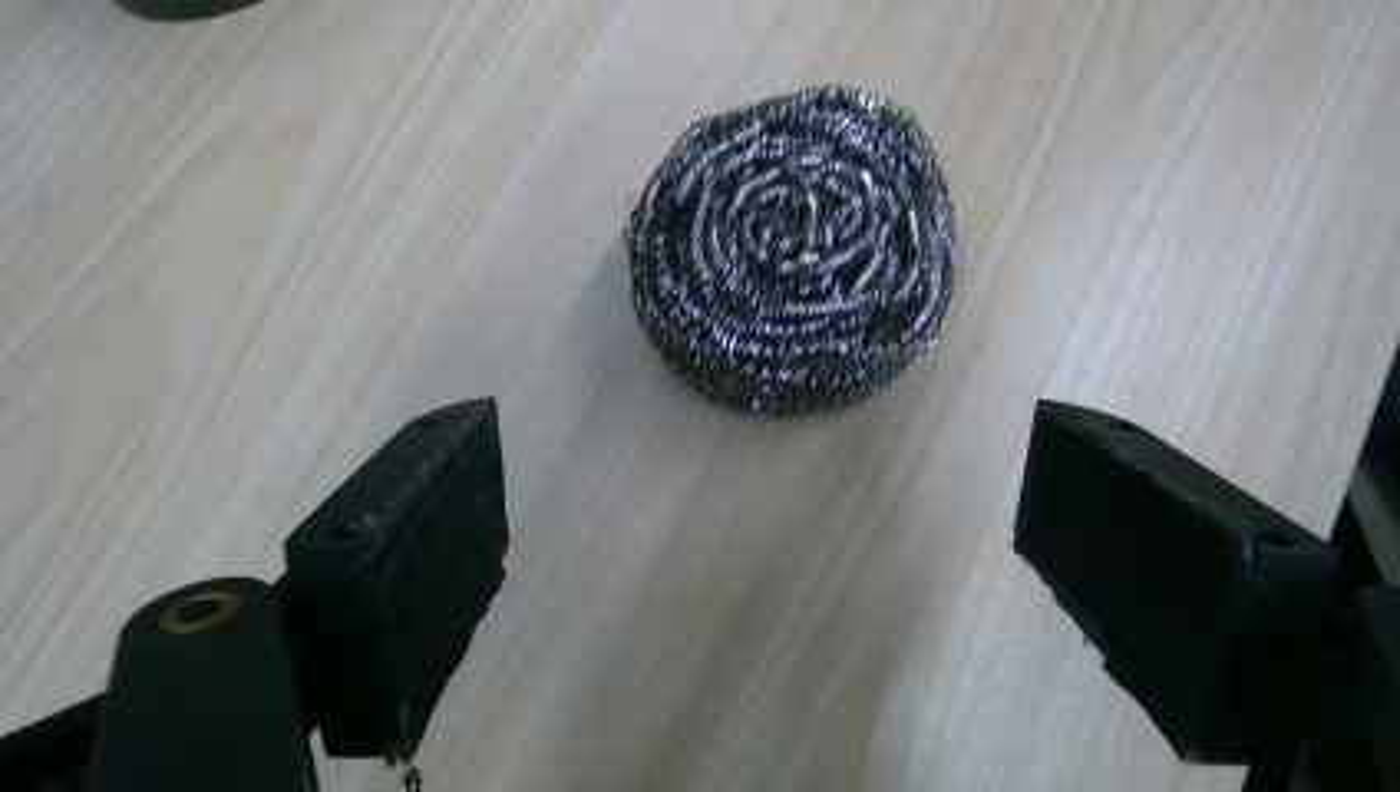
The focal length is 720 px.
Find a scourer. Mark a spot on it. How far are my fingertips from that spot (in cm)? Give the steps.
Where the fingertips would meet: pixel (761, 444), depth ≈ 11.4 cm
Scourer: pixel (794, 249), depth ≈ 11.6 cm
Forward = object depth - fingertip depth = 11.6 - 11.4 = 0.2 cm
Right of the fingertips ≈ 0.6 cm
Down from the fingertips ≈ -3.1 cm
Total distance = sqrt(forward^2 + right^2 + down^2) = sqrt(0.2^2 + 0.6^2 + (-3.1)^2) = 3.2 cm
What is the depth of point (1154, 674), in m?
0.07
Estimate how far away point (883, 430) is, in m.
0.15
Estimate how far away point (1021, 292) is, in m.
0.15
